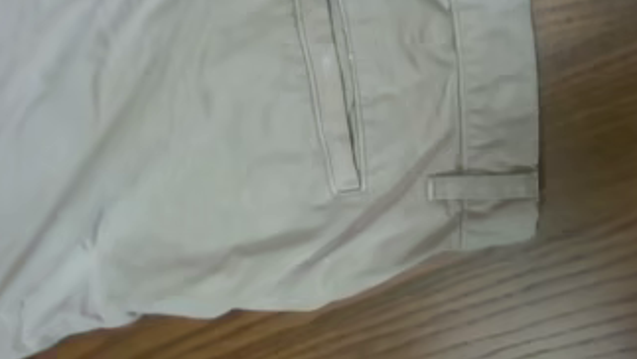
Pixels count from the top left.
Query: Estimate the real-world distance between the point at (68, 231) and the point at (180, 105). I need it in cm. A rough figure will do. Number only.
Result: 12
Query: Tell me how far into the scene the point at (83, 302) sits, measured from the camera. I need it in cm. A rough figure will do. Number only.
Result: 41
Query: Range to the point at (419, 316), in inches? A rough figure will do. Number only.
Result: 15
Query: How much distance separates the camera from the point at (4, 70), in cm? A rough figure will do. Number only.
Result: 41
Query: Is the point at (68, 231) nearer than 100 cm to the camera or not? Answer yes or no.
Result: Yes.
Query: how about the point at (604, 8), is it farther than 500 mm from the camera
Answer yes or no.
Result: No.
